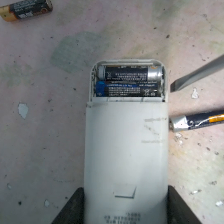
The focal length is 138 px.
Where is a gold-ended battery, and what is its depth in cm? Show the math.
Pixel: (25, 8)
Edges: (0, 15), (51, 2)
Size in the image = √((51 − 0)² + (15 − 2)²) = 53 px
Physical size ≈ 4.5 cm
Depth = focal length × physical size ÷ size in the image = 138 × 4.5 ÷ 53 = 11.7 cm
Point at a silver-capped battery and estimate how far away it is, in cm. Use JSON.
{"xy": [206, 119], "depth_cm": 8.9}
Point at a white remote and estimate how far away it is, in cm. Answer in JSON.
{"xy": [125, 148], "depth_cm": 8.4}
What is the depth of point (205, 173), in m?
0.095
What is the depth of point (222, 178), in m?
0.093
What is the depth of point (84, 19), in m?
0.115
